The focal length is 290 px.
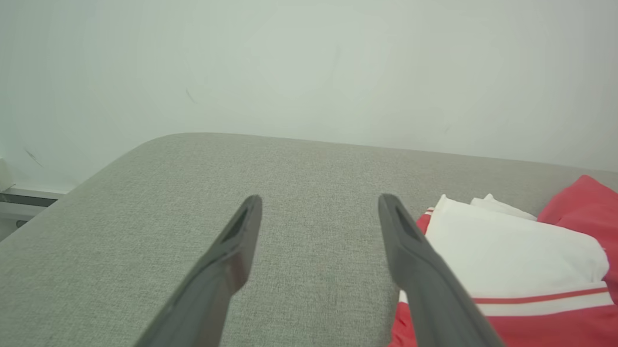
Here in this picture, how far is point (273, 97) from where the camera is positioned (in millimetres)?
638

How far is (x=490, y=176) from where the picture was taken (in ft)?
1.302

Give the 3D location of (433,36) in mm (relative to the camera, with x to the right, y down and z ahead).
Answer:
(245, -272, 568)

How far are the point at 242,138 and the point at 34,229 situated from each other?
11.73 inches

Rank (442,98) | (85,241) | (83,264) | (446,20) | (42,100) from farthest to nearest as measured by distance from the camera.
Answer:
(42,100) > (442,98) > (446,20) > (85,241) > (83,264)

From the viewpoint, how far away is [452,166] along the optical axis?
424mm

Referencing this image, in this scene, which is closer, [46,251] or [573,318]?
[573,318]

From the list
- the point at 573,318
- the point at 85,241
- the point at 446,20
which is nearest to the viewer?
the point at 573,318

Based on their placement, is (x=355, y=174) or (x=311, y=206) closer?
(x=311, y=206)

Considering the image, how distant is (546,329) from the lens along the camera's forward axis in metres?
0.174

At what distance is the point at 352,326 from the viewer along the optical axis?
19.4 cm

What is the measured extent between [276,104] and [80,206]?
0.423 metres

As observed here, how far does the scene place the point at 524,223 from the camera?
9.35 inches

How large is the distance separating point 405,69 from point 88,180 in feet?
1.916

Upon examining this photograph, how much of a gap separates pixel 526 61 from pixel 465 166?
33.6 cm

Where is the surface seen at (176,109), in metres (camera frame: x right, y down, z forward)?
(-0.302, -0.146, 0.662)

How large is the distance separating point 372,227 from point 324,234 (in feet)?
0.166

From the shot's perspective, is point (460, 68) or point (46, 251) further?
point (460, 68)

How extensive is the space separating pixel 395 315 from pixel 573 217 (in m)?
0.195

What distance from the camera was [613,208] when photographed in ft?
0.807

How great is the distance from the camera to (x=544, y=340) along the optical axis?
16.9 centimetres

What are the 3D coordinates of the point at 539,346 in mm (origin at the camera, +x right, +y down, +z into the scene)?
(150, 113, 166)

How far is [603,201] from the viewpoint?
258 mm
